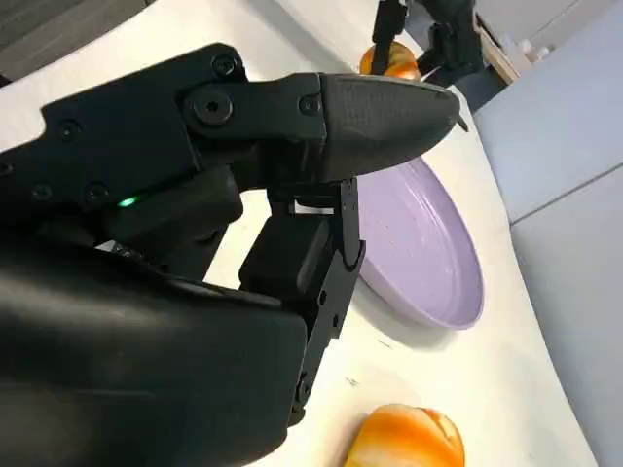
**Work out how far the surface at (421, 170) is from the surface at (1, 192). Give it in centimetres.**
Roughly 36.6 centimetres.

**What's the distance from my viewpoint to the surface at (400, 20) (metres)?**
Approximately 0.374 metres.

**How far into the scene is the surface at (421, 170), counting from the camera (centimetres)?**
About 38.5 centimetres from the camera.

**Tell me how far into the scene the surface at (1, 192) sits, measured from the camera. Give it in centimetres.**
I'd say 6.2 centimetres.

